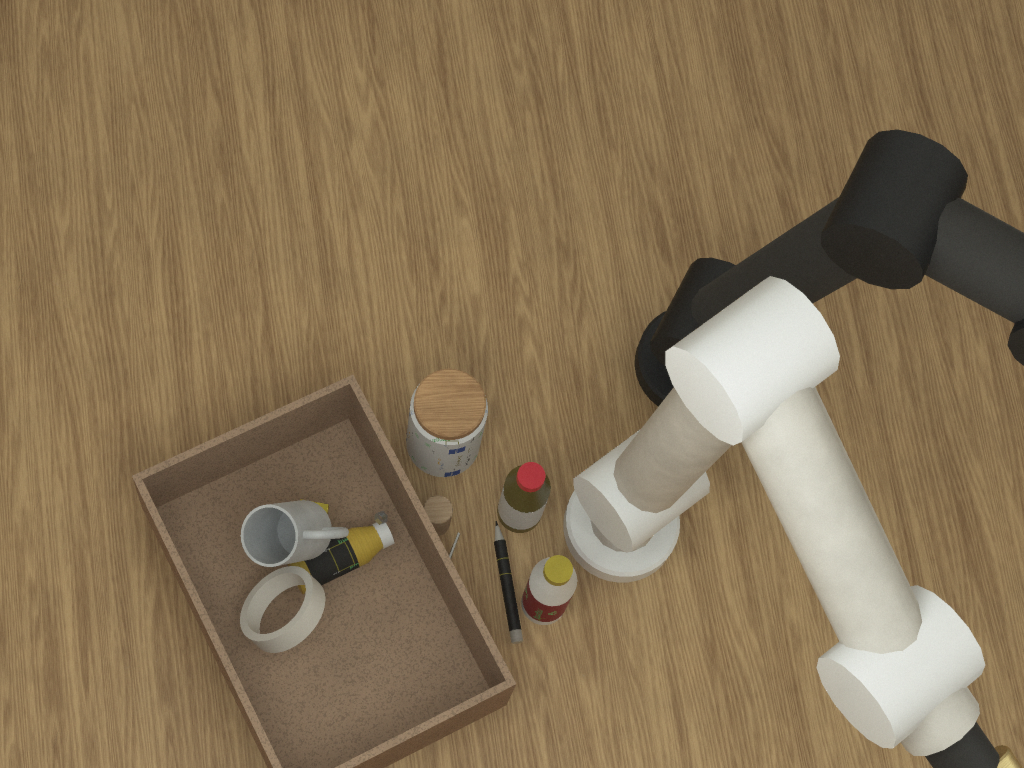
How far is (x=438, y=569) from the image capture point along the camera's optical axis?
211.0 centimetres

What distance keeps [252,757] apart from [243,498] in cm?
28.8

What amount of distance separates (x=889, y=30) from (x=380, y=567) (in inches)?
37.36

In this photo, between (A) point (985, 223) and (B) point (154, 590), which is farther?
(B) point (154, 590)

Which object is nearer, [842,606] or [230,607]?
[842,606]

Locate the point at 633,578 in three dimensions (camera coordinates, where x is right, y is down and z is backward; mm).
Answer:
(135, 217, -2178)

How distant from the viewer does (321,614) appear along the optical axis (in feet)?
6.770

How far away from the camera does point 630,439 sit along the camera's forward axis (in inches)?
80.76

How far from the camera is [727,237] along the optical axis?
2.352 m

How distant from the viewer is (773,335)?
1.581 metres

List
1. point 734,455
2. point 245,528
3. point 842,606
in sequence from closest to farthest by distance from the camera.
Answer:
1. point 842,606
2. point 245,528
3. point 734,455

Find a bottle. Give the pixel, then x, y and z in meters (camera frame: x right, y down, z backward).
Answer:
(347, 553), at (-0.179, 0.185, -2.132)

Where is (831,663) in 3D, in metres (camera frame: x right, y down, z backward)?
(0.275, 0.241, -1.684)

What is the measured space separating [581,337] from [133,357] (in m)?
0.518

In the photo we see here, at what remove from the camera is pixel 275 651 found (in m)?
2.062

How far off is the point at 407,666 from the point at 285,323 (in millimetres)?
426

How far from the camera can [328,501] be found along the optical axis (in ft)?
7.195

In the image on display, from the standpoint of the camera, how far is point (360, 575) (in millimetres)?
2168
